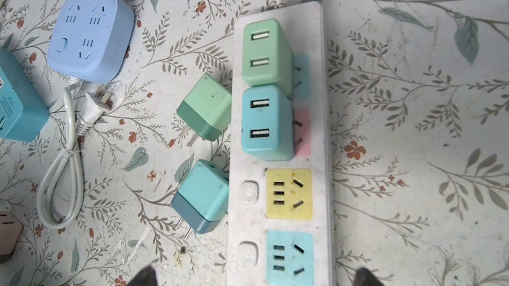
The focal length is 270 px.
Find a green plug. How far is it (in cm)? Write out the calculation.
Position in the image: (264, 52)
Endpoints: (267, 20), (267, 84)
Size in pixels = 84 - 20 = 64 px
True size ~ 4.1 cm
Depth = focal length * true size / size in pixels = 270 * 4.1 / 64 = 17.3 cm
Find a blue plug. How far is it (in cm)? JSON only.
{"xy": [264, 122], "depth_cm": 16.6}
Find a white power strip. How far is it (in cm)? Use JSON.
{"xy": [284, 185], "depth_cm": 20.0}
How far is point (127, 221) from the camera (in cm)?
27.9
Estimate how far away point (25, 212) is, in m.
0.332
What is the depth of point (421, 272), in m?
0.186
